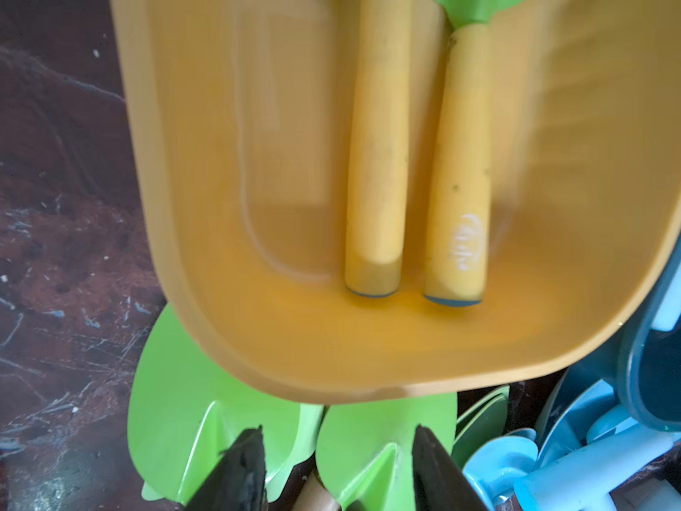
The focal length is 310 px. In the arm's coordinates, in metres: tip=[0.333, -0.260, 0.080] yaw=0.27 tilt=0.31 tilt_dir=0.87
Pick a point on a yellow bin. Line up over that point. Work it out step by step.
Yellow bin: at (327, 358)
Spot straight below the gripper: (303, 338)
Gap right in the image ≈ 0.001 m
Gap up in the image ≈ 0.019 m, ignoring height (the point only appears below the landing spot because of the viewpoint)
Image right, in the arm's axes = (cos(yaw), sin(yaw)) = (cos(0.27), sin(0.27)) = (0.964, 0.267)
Image up, in the arm's axes = (-sin(yaw), cos(yaw)) = (-0.267, 0.964)
Move = gap right × image right + gap up × image up = 0.001 × (0.964, 0.267) + 0.019 × (-0.267, 0.964) = (-0.004, 0.019) m
Goal = tip + move = (0.333, -0.260) + (-0.004, 0.019) = (0.329, -0.241) m
Distance to move = √((-0.004)² + 0.019²) = 0.019 m
Lined up before moving (within 0.02 m)? 0.019 < 0.02, so yes
